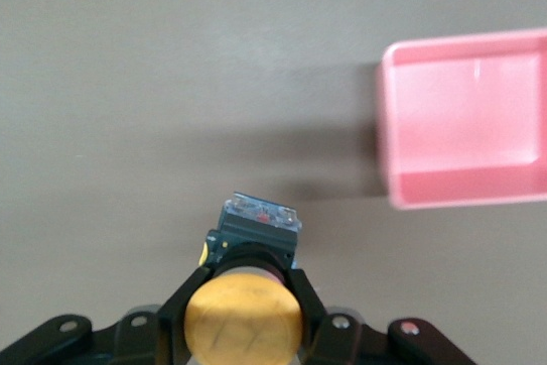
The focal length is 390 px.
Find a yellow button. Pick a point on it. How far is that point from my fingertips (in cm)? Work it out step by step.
Where the fingertips would meet: pixel (251, 290), depth ≈ 16.4 cm
Yellow button: pixel (242, 318), depth ≈ 12.0 cm
Ahead = object depth - fingertip depth = 12.0 - 16.4 = -4.4 cm
Right of the fingertips ≈ 0.0 cm
Down from the fingertips ≈ -0.7 cm
Straight-line distance = √(ahead² + right² + down²) = √((-4.4)² + 0.0² + (-0.7)²) = 4.5 cm
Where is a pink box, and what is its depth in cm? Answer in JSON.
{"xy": [489, 116], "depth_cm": 31.7}
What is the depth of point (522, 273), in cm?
33.4
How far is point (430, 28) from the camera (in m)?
0.310
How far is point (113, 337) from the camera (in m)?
0.110
